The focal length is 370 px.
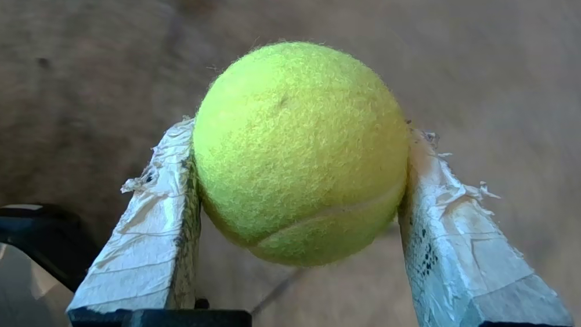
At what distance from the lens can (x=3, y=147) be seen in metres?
0.53

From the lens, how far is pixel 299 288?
1.875 feet

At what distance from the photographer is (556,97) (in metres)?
0.57

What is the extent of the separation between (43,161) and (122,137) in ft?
0.42

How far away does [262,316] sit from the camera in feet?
1.87

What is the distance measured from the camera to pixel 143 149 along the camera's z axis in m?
0.54

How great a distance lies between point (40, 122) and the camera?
1.719 feet

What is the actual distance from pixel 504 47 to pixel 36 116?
685mm

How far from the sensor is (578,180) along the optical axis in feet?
1.93

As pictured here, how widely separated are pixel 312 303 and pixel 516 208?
341 mm

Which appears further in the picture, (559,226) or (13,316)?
(559,226)

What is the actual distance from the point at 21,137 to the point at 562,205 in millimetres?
822

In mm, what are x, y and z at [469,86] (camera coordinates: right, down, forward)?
(254, -111, 547)

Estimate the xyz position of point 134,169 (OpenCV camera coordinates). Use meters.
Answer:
(-0.235, 0.010, 0.542)

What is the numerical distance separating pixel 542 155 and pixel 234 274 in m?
0.50

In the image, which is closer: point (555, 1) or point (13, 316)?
point (13, 316)

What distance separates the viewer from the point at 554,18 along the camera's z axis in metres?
0.54

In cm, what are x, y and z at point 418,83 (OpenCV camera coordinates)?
(17.8, -11.2, 53.7)

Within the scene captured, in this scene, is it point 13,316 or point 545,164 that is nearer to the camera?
point 13,316

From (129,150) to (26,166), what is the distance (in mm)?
158

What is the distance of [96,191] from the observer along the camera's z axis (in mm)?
542
